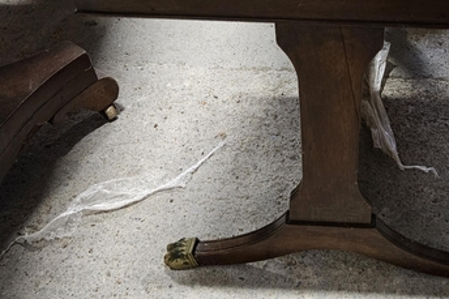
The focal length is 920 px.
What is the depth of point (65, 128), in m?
1.415
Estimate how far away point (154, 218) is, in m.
1.275
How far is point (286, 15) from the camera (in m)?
0.949
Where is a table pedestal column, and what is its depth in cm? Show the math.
Location: (332, 171)
Endpoints: (316, 25), (340, 250)
Apparent span = √((340 - 316)² + (250 - 25)²) = 226 px
Actual span ≈ 28.5 cm
Distance = focal length × actual span / apparent span = 920 × 28.5 / 226 = 116.0 cm
